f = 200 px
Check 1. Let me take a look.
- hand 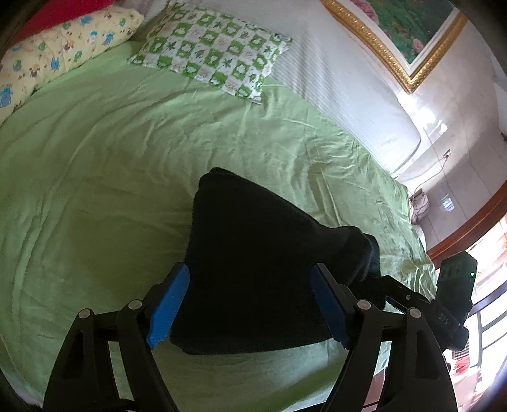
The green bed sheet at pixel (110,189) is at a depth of 16.9 cm.
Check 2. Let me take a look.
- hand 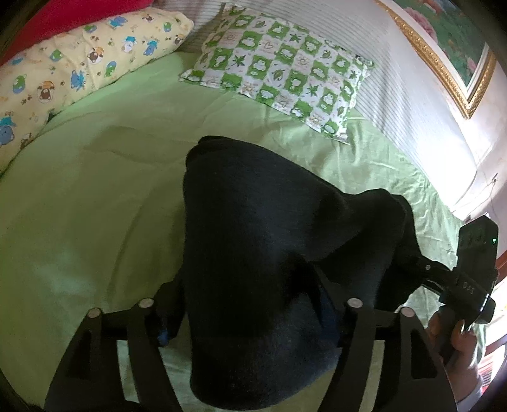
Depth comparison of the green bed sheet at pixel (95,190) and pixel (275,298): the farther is the green bed sheet at pixel (95,190).
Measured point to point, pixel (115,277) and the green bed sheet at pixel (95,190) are 8.2 cm apart.
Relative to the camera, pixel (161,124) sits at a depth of 20.7 cm.
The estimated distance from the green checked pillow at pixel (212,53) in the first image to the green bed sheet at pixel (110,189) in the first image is 38.3 cm.
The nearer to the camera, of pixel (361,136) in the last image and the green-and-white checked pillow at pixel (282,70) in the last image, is the green-and-white checked pillow at pixel (282,70) in the last image.
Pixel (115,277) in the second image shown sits 10.8 cm from the camera.
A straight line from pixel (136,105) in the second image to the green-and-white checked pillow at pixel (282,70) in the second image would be 25.2 cm long.
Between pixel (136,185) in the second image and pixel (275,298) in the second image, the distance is 14.8 cm.
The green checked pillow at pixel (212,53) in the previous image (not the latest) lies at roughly 33.2 cm from the camera.
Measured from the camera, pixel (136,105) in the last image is 21.0 cm away.
